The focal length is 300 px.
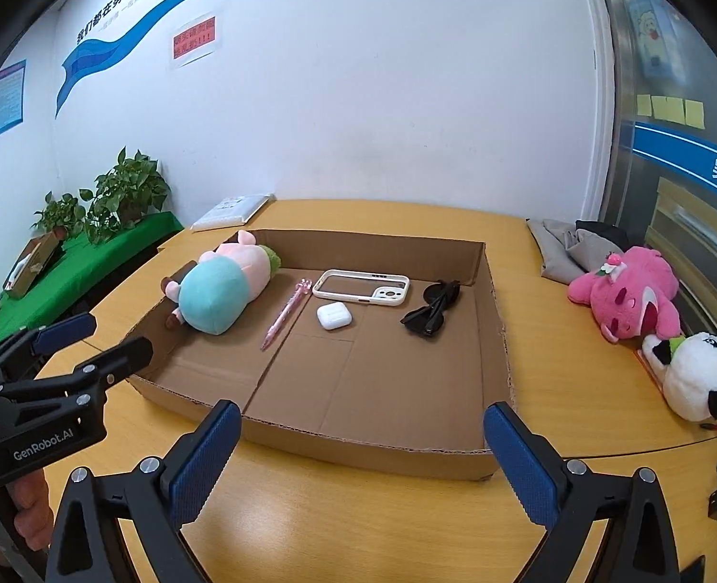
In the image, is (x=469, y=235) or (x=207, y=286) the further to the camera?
(x=469, y=235)

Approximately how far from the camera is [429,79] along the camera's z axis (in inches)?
25.91

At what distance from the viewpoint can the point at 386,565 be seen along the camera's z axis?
0.156 meters

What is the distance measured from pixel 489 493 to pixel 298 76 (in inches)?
41.74

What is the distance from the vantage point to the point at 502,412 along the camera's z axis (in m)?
0.092

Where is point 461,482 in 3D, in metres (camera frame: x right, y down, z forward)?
(0.095, 0.174, 0.215)

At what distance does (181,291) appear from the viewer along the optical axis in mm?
345

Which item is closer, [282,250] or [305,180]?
[282,250]

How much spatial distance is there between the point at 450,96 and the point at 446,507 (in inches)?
35.79

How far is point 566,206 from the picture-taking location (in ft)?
2.425

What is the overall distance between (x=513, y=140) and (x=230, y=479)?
38.50 inches

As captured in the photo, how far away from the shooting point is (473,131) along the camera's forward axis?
0.714 meters

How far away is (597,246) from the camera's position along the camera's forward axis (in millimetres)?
491

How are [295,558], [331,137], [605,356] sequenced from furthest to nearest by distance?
[331,137] → [605,356] → [295,558]

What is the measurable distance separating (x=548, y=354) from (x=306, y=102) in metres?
0.916

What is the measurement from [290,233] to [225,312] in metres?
0.204

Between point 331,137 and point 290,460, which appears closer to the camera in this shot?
point 290,460

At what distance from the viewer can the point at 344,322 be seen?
39.7 centimetres

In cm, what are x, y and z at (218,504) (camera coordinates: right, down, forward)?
(-13.6, 19.9, 19.8)

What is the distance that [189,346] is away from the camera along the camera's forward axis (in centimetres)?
37.2

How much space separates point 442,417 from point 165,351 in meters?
0.378

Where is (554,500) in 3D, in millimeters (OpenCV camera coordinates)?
(52, 54, 49)

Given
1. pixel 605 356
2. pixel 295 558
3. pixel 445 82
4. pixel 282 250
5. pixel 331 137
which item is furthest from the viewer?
pixel 331 137
